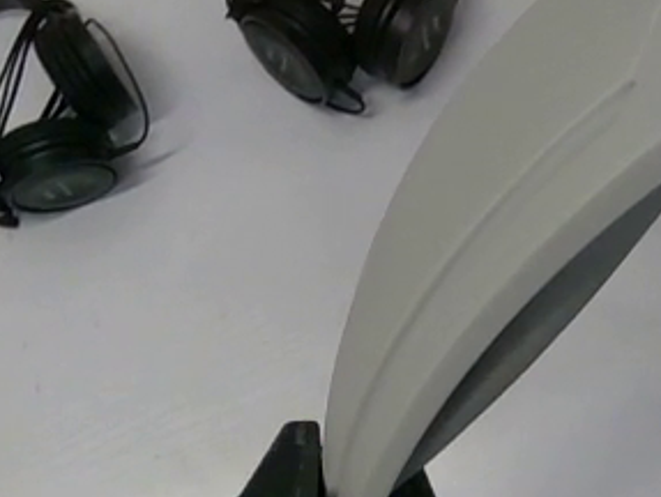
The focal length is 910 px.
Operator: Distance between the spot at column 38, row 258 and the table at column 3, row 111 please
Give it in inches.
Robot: 3.5 inches.
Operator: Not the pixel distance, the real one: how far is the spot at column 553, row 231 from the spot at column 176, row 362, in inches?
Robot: 18.6 inches.
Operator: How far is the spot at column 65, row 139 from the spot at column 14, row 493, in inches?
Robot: 8.2 inches.
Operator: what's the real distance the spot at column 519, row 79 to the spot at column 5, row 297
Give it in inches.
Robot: 20.4 inches.
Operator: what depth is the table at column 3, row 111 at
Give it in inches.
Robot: 21.5 inches.
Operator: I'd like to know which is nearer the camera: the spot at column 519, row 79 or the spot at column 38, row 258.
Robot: The spot at column 519, row 79.
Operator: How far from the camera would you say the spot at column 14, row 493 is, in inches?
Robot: 21.0 inches.
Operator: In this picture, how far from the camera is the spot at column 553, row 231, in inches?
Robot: 3.4 inches.
